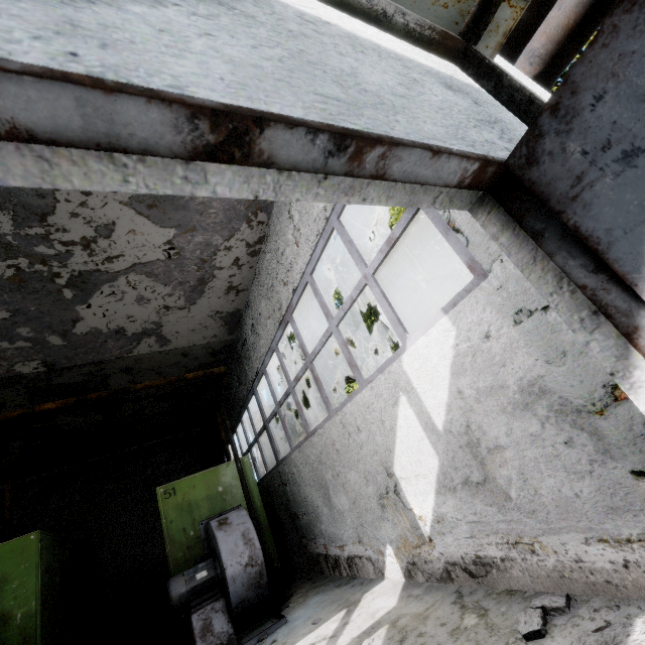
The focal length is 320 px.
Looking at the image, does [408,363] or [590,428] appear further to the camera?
[408,363]

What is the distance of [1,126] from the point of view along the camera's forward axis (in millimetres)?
465

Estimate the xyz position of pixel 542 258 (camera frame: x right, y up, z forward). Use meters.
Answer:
(0.68, 0.20, 1.00)

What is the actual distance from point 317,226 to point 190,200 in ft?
8.19

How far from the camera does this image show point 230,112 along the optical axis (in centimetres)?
57

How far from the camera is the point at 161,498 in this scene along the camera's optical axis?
22.3ft

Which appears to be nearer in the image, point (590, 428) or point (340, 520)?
point (590, 428)

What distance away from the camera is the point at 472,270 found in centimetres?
321

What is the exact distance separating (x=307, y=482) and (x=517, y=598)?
4.91m

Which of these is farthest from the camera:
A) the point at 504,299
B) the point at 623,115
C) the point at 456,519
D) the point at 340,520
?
the point at 340,520

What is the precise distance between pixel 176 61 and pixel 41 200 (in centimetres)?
612

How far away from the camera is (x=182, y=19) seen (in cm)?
73

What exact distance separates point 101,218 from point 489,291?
20.2 feet

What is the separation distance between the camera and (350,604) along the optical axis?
4895mm

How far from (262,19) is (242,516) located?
7025mm

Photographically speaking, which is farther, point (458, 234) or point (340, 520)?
point (340, 520)

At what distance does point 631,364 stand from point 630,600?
292cm

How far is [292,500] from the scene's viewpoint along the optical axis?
8.38 meters

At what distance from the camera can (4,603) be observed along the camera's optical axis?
5.29 metres

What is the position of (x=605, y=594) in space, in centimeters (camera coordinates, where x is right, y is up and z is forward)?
(226, -217, 258)

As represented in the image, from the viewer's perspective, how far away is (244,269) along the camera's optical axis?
8.16 m

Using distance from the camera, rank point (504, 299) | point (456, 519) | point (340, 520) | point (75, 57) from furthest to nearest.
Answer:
point (340, 520) → point (456, 519) → point (504, 299) → point (75, 57)

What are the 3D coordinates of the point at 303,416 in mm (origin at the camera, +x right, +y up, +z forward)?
(-416, -2104, 7199)
